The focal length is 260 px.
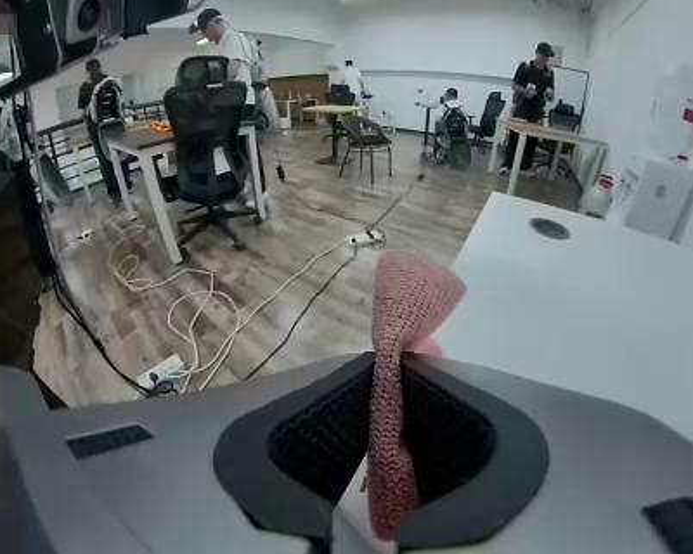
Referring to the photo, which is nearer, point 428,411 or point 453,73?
point 428,411

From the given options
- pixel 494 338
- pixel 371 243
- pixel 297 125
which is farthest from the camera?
pixel 297 125

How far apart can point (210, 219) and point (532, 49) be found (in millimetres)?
5468

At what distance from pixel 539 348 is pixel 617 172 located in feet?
8.28

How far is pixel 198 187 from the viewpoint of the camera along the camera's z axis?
150.4cm

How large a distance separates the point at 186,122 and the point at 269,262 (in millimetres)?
947

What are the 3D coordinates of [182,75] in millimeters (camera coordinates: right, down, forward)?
(-945, -1017, 1088)

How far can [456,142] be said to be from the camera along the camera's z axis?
308.0 centimetres

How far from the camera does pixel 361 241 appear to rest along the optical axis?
1790 millimetres

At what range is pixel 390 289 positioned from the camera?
11.8 cm

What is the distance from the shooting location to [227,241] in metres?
1.86

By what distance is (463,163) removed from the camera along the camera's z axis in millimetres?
3203

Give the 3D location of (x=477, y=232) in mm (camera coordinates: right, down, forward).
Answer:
(186, -59, 342)

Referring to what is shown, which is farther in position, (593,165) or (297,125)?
(297,125)

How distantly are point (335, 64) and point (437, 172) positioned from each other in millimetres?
4546

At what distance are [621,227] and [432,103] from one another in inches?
181.49

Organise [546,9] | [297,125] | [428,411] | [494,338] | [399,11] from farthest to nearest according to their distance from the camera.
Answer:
[297,125]
[399,11]
[546,9]
[494,338]
[428,411]

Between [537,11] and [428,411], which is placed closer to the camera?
[428,411]

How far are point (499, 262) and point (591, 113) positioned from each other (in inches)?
158.69

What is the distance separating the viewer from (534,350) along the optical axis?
7.43 inches

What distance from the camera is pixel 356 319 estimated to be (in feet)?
4.25

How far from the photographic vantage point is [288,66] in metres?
4.77

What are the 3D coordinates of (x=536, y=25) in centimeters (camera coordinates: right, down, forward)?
(310.6, -423.7, 243.8)
